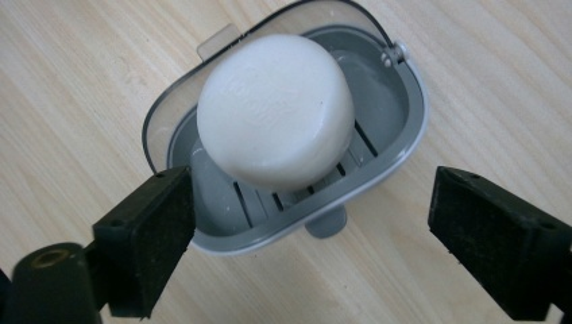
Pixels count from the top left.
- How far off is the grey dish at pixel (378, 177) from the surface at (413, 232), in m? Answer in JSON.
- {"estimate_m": 0.069}
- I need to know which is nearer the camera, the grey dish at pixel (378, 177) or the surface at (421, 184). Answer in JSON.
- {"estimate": "grey dish at pixel (378, 177)"}
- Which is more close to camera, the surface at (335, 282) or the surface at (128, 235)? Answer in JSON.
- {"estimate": "surface at (128, 235)"}
